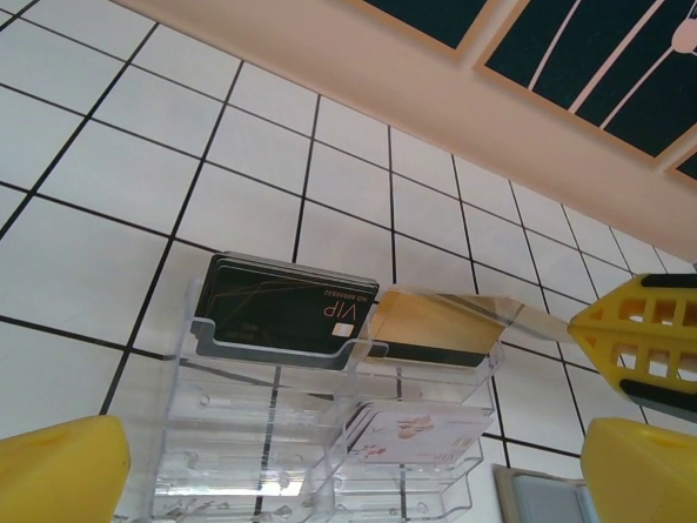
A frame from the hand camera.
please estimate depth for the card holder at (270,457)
Around 290 mm.

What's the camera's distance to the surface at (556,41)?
Around 558 mm.

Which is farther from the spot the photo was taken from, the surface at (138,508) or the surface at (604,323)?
The surface at (138,508).

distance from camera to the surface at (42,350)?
Around 271 mm.

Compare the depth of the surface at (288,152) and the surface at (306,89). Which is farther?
The surface at (306,89).

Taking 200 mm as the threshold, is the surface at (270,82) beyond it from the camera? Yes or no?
Yes.

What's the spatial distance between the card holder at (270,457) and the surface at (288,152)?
Around 309 mm.

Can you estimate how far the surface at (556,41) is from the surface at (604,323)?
Around 487 mm.

